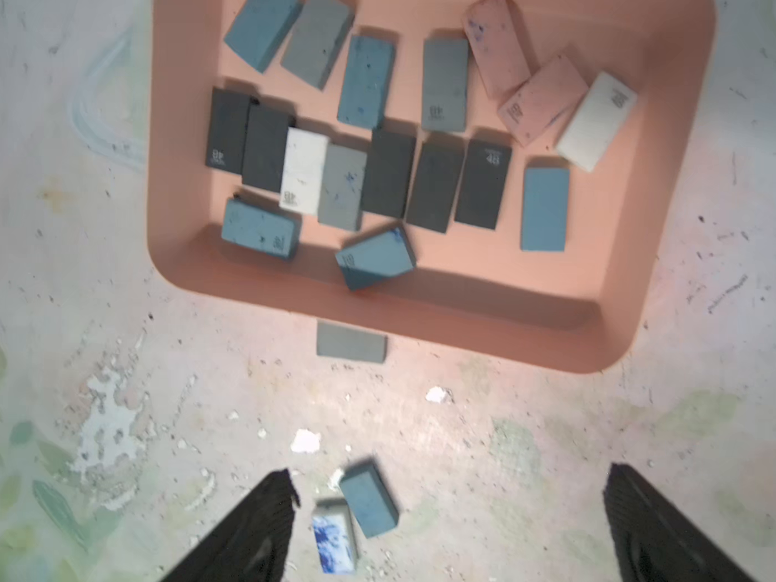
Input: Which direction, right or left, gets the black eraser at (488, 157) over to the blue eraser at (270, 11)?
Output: Left
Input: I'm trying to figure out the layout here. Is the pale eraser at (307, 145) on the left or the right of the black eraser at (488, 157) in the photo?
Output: Left
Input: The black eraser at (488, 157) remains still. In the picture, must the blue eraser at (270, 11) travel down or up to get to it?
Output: Down
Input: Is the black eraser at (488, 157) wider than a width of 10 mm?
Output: Yes
